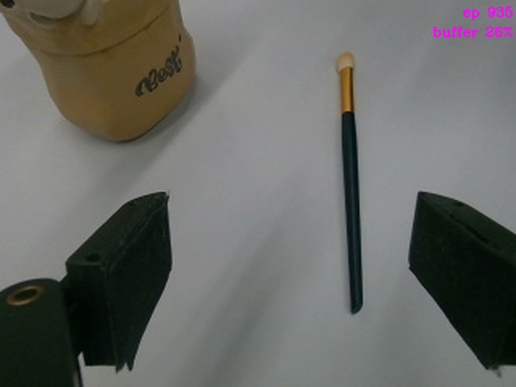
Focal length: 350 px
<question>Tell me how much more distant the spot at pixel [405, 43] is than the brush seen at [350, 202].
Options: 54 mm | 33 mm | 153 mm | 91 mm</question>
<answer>54 mm</answer>
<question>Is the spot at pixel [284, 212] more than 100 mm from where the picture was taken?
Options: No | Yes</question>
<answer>Yes</answer>
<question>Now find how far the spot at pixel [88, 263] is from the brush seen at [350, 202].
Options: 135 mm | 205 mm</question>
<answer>135 mm</answer>
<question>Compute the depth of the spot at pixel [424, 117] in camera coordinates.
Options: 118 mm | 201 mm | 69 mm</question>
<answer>201 mm</answer>
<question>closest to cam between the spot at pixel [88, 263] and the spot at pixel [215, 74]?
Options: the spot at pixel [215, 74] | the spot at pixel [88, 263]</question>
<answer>the spot at pixel [88, 263]</answer>
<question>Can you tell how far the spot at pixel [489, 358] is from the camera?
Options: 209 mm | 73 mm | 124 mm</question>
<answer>73 mm</answer>
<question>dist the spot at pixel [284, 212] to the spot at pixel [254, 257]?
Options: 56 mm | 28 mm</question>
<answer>28 mm</answer>
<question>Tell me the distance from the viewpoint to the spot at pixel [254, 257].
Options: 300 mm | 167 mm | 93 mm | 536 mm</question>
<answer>167 mm</answer>
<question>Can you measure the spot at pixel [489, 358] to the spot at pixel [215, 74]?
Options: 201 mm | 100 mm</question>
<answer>201 mm</answer>
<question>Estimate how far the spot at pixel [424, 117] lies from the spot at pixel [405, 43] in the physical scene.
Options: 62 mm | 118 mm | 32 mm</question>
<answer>62 mm</answer>
